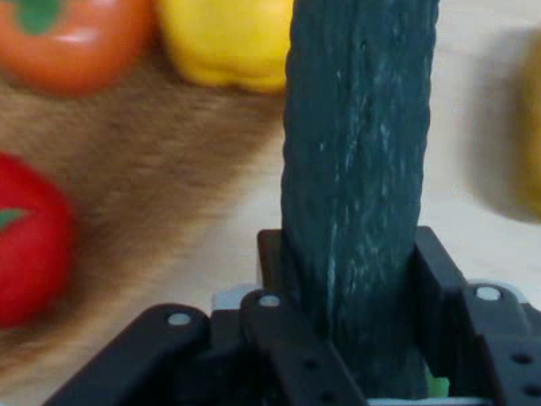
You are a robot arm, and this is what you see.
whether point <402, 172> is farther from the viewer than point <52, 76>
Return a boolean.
false
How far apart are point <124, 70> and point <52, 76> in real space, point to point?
3.2 cm
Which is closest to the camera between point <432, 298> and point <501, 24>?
point <432, 298>
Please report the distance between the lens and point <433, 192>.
37.3 cm
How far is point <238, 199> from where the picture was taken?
36.3 cm
